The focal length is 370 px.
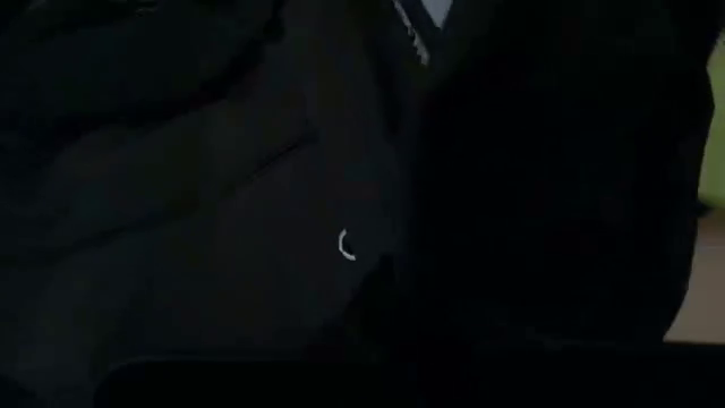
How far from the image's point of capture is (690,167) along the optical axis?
15.1cm

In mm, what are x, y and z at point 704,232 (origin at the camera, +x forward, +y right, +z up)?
(152, 142, -11)

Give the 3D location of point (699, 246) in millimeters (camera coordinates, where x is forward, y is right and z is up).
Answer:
(151, 139, -16)

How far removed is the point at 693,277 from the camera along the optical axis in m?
0.149

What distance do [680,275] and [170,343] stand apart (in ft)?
0.828

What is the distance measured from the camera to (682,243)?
14.5 centimetres

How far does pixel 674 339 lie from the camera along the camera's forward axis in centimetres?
14.5

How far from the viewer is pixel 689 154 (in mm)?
152

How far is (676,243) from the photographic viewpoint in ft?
0.476

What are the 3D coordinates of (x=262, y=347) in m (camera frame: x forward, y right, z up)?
(0.196, -0.055, -0.075)

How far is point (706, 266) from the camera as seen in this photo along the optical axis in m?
0.149

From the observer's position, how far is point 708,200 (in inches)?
5.98

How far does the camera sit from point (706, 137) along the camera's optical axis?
154 millimetres
